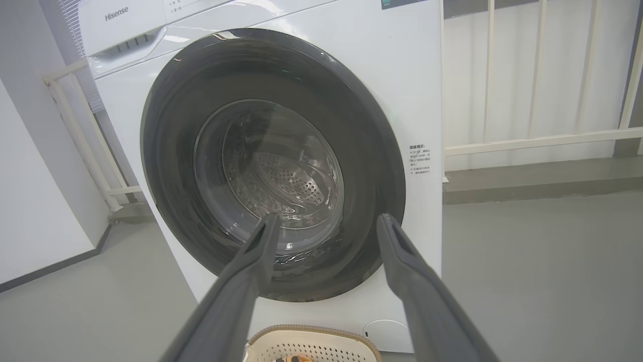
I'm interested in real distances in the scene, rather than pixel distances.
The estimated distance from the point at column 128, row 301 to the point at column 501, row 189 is 165.5 cm.
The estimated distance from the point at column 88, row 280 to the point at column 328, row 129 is 152.7 cm.
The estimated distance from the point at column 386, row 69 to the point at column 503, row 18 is 114.9 cm.
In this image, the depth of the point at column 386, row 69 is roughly 33.7 cm.
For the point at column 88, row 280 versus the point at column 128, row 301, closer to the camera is the point at column 128, row 301.
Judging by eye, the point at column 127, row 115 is 46.1 cm from the camera.
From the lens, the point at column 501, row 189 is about 109.4 cm away.
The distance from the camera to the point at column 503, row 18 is 102.0 cm.
